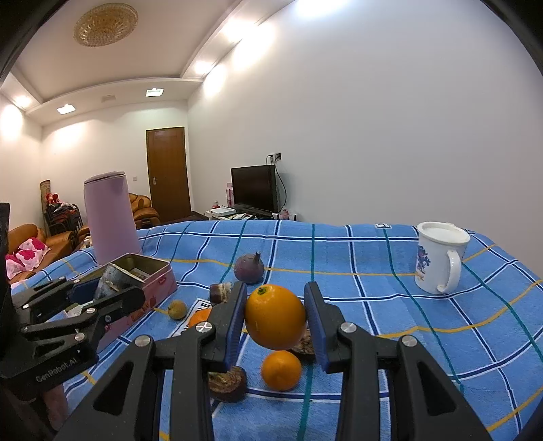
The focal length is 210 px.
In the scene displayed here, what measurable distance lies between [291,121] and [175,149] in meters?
3.296

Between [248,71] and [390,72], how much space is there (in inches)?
68.71

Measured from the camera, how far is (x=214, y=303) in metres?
0.262

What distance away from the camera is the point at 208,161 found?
3.227 metres

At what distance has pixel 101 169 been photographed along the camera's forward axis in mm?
2960

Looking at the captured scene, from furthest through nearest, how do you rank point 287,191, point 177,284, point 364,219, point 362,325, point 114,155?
point 114,155, point 287,191, point 364,219, point 177,284, point 362,325

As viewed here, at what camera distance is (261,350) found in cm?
19.9

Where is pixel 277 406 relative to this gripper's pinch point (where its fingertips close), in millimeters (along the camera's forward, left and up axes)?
(2, -2, -110)

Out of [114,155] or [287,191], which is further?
[114,155]

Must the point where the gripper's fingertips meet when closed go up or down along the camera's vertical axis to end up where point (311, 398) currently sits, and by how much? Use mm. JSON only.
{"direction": "down", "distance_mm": 106}

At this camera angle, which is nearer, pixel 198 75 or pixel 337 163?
pixel 337 163

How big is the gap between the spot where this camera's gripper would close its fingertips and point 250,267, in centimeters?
20.1

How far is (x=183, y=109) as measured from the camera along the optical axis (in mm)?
3736

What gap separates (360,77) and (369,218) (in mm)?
1011

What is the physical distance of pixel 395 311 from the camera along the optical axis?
226 mm

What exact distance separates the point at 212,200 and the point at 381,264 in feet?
10.885

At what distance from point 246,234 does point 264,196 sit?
1.567m

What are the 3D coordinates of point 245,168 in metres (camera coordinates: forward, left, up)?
(2.097, 0.292, 0.680)

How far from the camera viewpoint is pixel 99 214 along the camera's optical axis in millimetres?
354

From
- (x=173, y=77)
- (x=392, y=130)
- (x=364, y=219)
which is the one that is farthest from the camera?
(x=173, y=77)

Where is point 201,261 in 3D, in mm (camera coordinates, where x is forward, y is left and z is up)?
(404, 146, -57)

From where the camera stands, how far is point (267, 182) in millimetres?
1891

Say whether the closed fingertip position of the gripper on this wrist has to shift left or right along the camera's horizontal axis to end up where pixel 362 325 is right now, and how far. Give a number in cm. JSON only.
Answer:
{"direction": "right", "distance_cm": 10.6}

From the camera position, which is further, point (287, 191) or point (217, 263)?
point (287, 191)

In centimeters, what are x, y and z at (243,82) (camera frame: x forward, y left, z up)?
(203.5, 36.9, 183.7)

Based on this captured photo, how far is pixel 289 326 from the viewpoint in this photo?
0.097 metres

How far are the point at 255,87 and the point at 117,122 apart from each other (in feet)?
10.684
